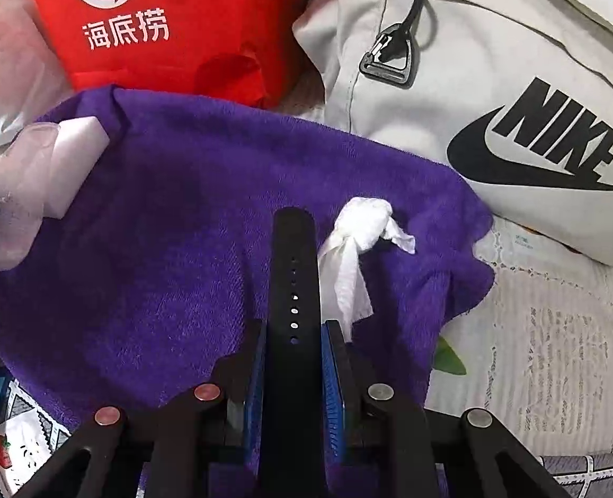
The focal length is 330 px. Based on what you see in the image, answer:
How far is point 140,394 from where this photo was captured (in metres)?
0.136

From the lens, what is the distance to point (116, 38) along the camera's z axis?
0.614 ft

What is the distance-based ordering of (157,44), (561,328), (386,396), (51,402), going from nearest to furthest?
(386,396), (51,402), (561,328), (157,44)

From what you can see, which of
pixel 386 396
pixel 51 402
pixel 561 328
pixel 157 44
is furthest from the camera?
pixel 157 44

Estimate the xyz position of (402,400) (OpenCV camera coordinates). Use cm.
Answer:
(2.4, 3.8, 7.3)

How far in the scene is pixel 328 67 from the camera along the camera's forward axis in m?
0.210

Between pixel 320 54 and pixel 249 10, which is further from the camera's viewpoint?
pixel 320 54

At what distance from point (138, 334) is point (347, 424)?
0.428ft

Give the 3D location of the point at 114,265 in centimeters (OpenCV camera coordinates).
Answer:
(-11.6, 1.0, 17.3)

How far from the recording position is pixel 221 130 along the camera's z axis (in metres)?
0.213

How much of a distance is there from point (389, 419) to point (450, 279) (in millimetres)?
89

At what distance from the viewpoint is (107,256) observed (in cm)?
17.6

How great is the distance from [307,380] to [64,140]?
238mm

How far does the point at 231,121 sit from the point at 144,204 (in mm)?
81

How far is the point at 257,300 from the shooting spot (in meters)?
0.166

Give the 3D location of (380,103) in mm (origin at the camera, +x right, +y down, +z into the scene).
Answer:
(44, -85, 174)

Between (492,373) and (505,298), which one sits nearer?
(492,373)

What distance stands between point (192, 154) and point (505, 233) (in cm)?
22.7

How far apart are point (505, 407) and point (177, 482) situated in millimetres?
169

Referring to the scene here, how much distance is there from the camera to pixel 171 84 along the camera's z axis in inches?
8.68

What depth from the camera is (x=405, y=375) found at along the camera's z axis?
124mm

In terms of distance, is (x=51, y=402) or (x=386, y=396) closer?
(x=386, y=396)

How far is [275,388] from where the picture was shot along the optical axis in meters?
0.104
